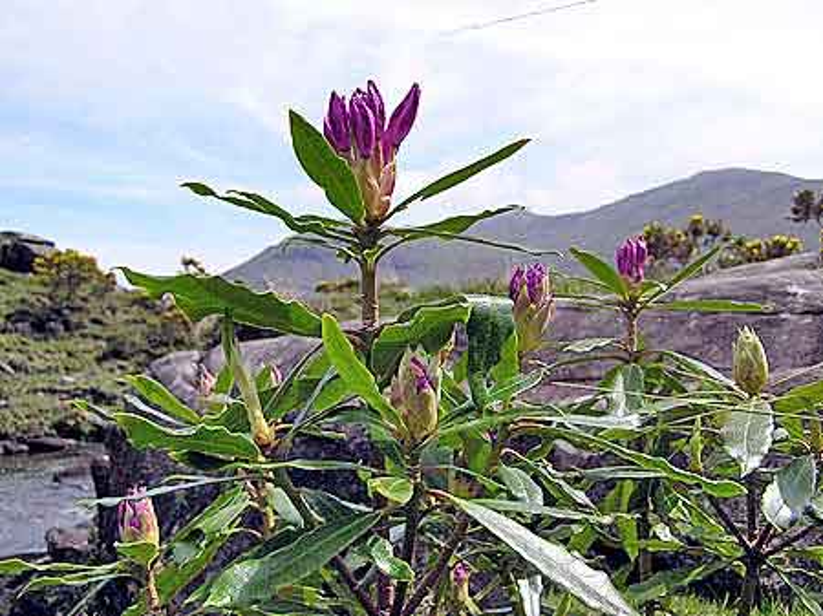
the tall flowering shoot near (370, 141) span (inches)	3.4
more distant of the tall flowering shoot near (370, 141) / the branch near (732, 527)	branch
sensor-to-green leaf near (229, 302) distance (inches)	35.8
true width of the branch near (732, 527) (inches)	0.3
